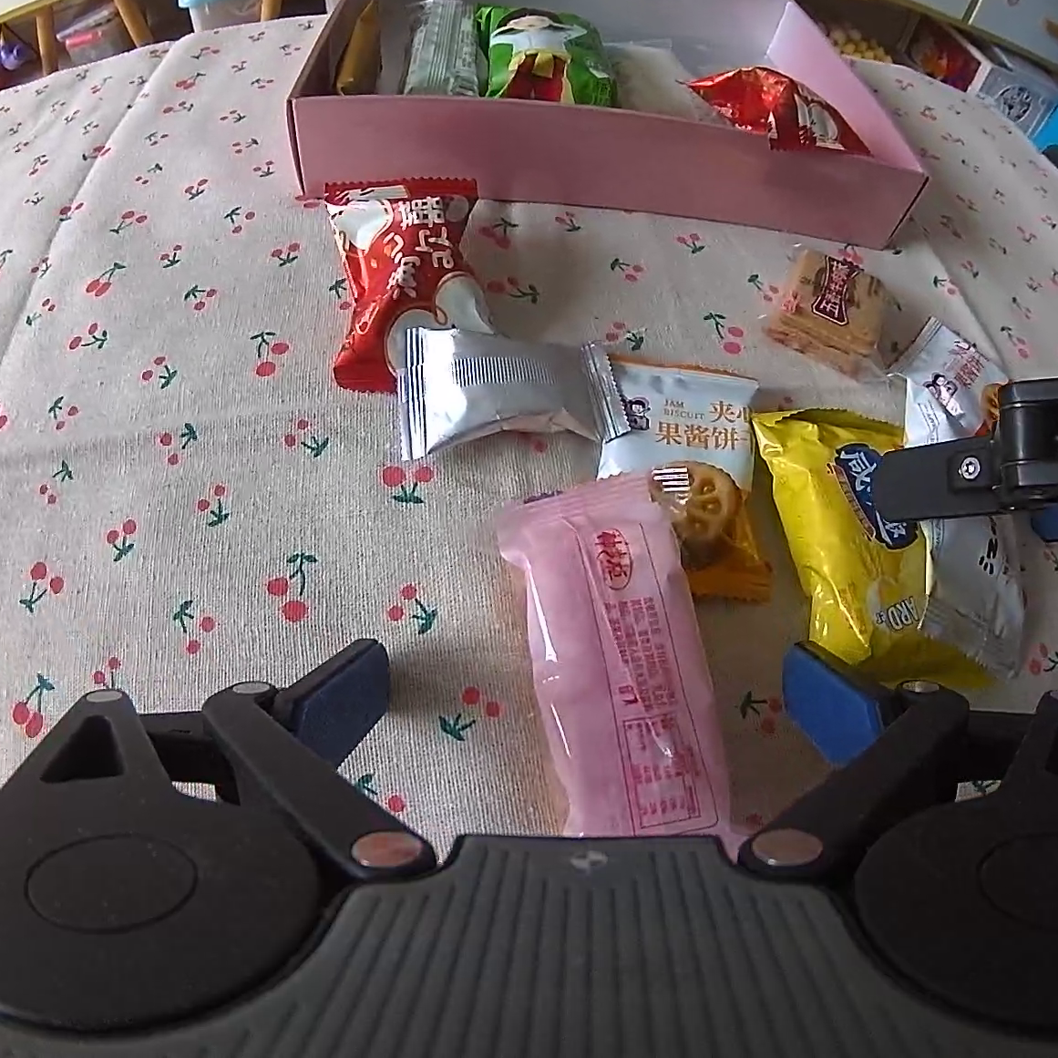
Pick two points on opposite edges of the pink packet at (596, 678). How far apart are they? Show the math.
True size ≈ 3.6 cm
Opposite edges: (535, 693), (704, 654)
Size in the image = sqrt((704 - 535)^2 + (693 - 654)^2) = 173 px
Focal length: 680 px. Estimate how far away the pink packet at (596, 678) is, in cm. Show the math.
Distance = focal length * true size / size in the image = 680 * 3.6 / 173 = 14.2 cm
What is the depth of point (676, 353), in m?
0.22
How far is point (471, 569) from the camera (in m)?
0.17
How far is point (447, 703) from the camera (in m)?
0.15
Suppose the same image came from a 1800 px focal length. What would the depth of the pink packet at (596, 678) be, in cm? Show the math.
Distance = focal length * true size / size in the image = 1800 * 3.6 / 173 = 37.5 cm
